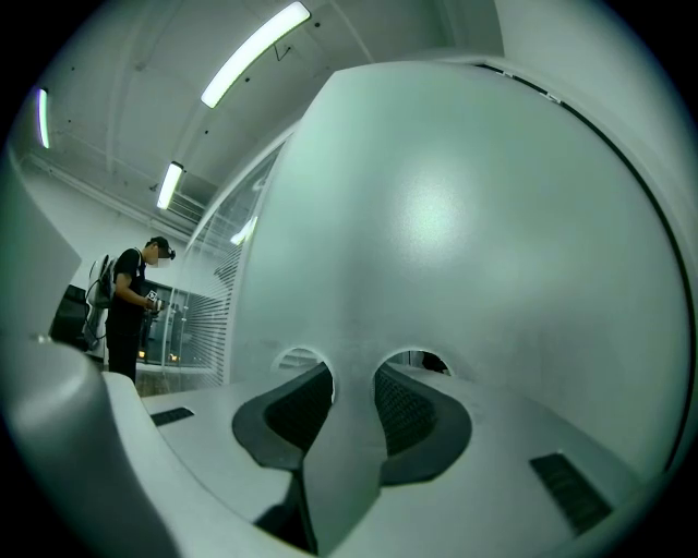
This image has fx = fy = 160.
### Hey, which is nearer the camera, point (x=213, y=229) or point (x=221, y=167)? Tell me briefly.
Depth-wise, of point (x=213, y=229) and point (x=221, y=167), the nearer is point (x=213, y=229).

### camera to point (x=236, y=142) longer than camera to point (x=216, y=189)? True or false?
false

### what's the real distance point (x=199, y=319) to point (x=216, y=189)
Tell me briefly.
A string stretched from point (x=199, y=319) to point (x=216, y=189) would measure 3.30 m.

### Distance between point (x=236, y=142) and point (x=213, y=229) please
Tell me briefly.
The distance of point (x=236, y=142) from point (x=213, y=229) is about 1.86 m.

